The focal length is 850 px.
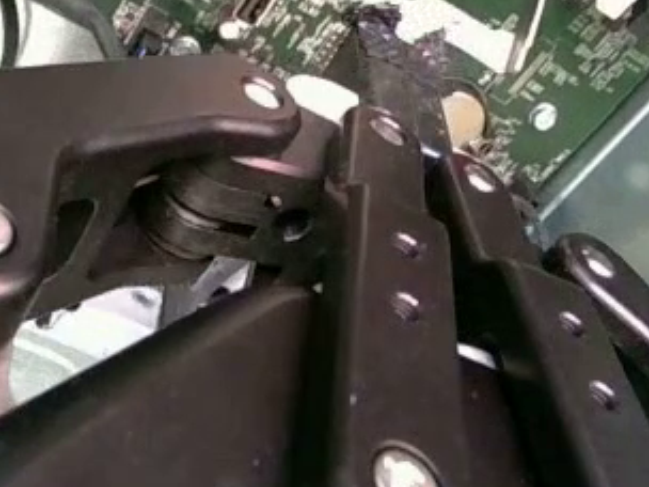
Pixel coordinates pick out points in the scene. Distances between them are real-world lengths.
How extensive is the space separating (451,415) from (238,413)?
1.8 centimetres

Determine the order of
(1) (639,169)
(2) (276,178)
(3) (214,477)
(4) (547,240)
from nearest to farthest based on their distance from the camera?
1. (3) (214,477)
2. (2) (276,178)
3. (1) (639,169)
4. (4) (547,240)

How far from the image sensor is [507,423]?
0.089 metres

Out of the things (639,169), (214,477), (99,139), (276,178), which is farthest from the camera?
(639,169)

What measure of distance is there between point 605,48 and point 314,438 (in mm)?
187

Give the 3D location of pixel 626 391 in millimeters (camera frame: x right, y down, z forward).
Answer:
(31, 15, 91)

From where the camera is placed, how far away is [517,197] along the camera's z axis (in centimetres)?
24.4

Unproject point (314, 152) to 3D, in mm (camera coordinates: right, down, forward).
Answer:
(-1, -13, 119)

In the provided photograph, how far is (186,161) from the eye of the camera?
0.106 meters

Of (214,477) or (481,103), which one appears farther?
(481,103)

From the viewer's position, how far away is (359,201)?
0.323 feet

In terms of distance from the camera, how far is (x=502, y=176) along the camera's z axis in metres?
0.250

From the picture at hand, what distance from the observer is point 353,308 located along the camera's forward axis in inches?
3.15

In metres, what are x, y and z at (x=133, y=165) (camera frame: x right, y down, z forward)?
(-0.022, -0.009, 0.097)

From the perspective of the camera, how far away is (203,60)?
113mm

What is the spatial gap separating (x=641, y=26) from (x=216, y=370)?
0.166m

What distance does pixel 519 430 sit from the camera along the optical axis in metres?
0.089

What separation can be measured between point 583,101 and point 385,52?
0.338ft

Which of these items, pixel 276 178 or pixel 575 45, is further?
pixel 575 45

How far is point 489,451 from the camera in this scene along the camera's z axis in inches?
3.29

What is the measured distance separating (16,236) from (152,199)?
38mm

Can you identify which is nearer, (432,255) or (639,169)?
(432,255)
